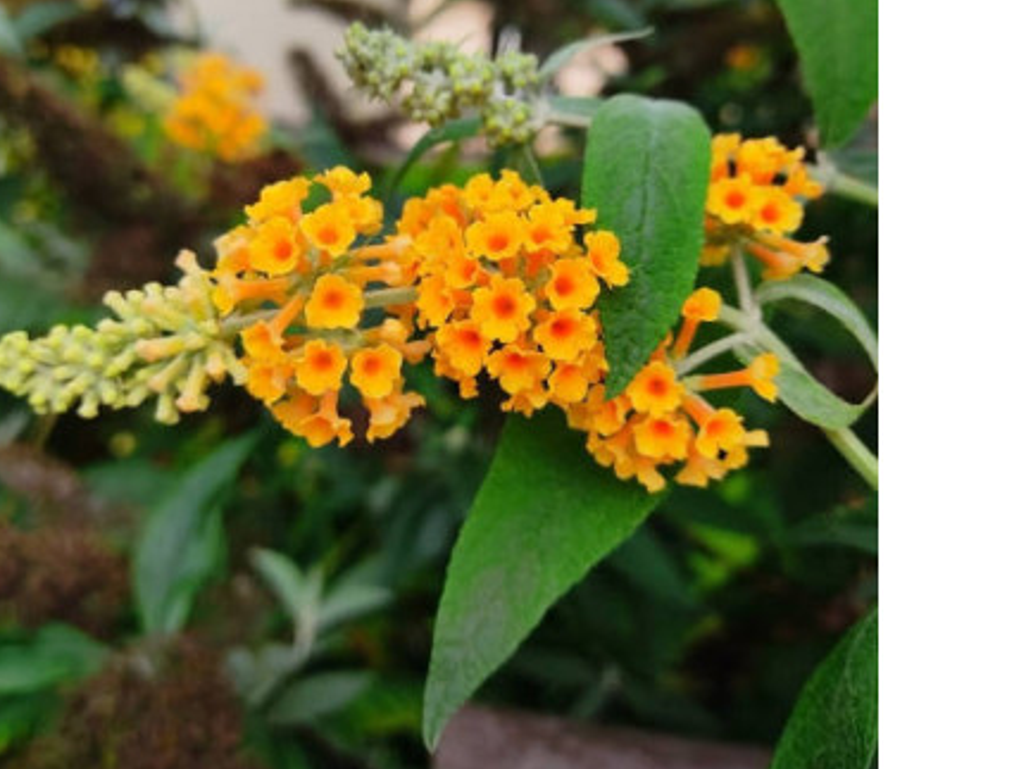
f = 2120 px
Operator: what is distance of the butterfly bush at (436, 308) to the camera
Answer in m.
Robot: The butterfly bush at (436, 308) has a depth from the camera of 0.421 m.
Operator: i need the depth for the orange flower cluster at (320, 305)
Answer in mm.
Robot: Measured from the camera, the orange flower cluster at (320, 305) is 424 mm away.
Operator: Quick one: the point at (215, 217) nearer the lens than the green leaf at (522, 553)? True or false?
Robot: False
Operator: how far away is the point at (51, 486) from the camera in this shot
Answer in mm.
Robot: In camera coordinates, the point at (51, 486) has a depth of 567 mm.
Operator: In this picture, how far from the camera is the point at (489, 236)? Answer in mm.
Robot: Seen from the camera, the point at (489, 236) lies at a depth of 421 mm.
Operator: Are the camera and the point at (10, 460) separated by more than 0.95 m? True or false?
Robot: False
